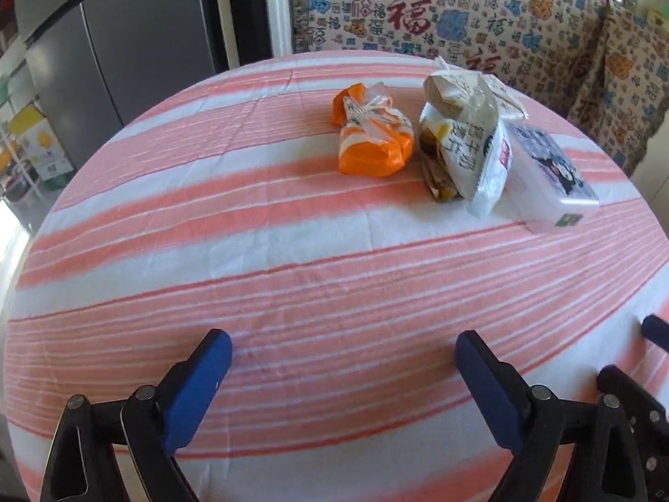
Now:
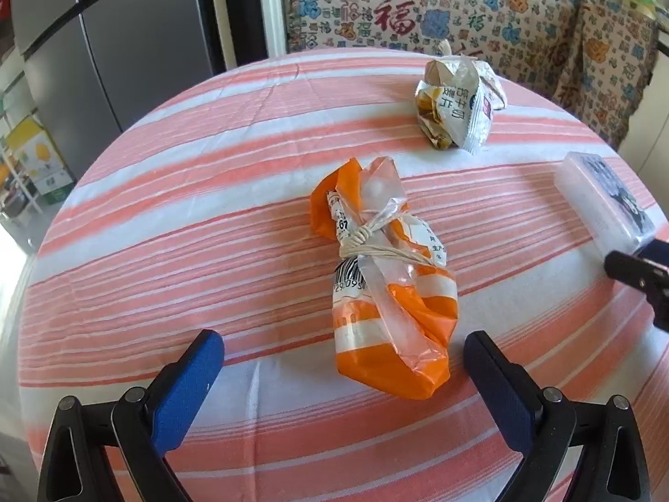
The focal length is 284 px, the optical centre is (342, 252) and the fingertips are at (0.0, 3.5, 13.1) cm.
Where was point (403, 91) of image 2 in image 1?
[407, 109]
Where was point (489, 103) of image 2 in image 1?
[508, 147]
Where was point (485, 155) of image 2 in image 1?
[496, 209]
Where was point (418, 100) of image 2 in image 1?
[421, 130]
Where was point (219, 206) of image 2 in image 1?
[176, 270]
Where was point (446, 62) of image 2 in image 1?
[458, 82]
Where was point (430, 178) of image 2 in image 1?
[422, 248]
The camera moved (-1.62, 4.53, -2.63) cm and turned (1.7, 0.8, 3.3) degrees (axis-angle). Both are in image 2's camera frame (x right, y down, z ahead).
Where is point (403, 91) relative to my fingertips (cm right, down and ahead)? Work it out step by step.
Match in image 1: (407, 109)
Lens distortion: too large to triangulate
Estimated depth ≈ 24.9 cm
Right of the camera ≈ 6.2 cm
Down from the camera ≈ -16.2 cm
From the fingertips = (right, down, depth) − fingertips = (6.2, -16.2, 24.9) − (0.0, 3.5, 13.1) = (6.2, -19.7, 11.8) cm
If I closed now, would that point be between the fingertips? no
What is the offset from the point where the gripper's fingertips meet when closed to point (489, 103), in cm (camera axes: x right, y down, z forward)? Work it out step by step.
Match in image 1: (508, 147)
Lens distortion: too large to triangulate
Estimated depth ≈ 16.2 cm
Right of the camera ≈ 10.4 cm
Down from the camera ≈ -10.5 cm
From the fingertips = (right, down, depth) − fingertips = (10.4, -10.5, 16.2) − (0.0, 3.5, 13.1) = (10.4, -14.0, 3.1) cm
If I closed now, would that point be between the fingertips? no
